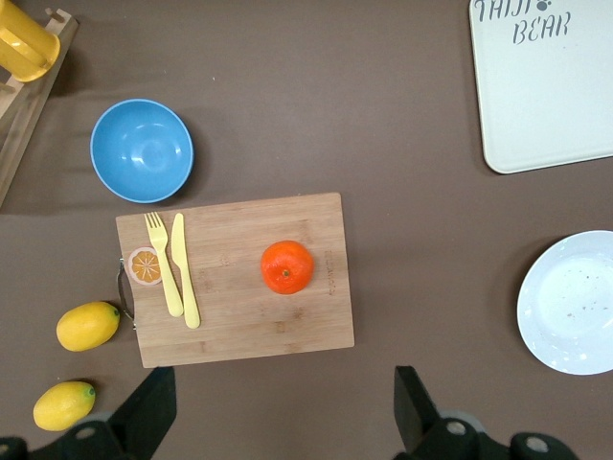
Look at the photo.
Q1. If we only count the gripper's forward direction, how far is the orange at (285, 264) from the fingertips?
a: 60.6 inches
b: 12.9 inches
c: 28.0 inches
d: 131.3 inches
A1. b

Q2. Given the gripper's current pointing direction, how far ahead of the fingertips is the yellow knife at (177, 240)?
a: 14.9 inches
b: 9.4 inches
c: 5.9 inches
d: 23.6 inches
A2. a

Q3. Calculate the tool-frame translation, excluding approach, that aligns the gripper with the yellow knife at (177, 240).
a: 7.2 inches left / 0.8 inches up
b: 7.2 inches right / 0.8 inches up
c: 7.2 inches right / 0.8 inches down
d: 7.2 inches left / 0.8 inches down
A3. a

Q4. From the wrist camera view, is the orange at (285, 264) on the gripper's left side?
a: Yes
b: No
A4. a

